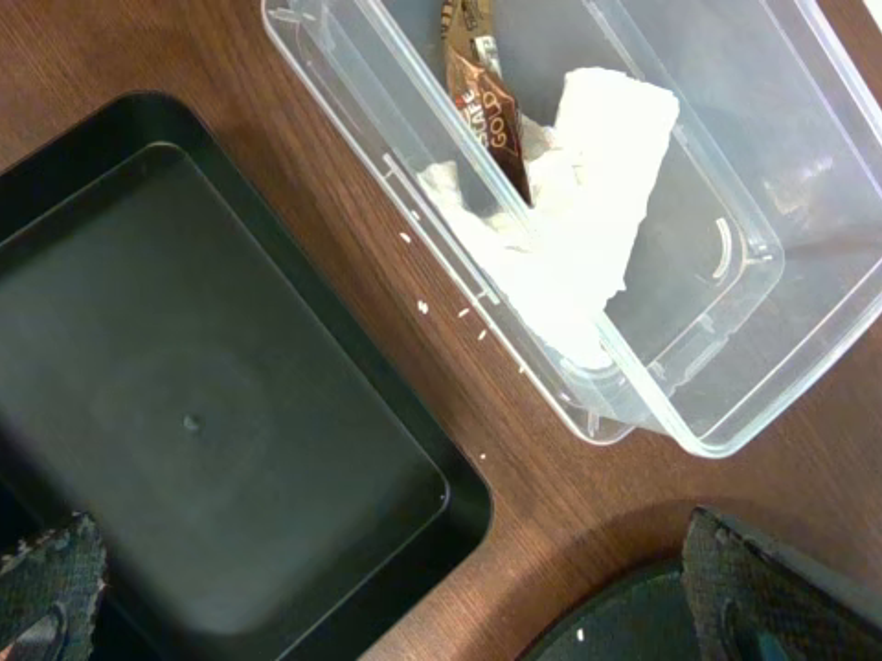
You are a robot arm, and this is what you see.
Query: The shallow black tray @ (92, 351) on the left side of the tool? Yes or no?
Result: yes
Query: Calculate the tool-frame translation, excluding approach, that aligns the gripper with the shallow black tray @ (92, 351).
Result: left 15.3 cm / down 6.7 cm
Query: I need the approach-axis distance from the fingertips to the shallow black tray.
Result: 19.2 cm
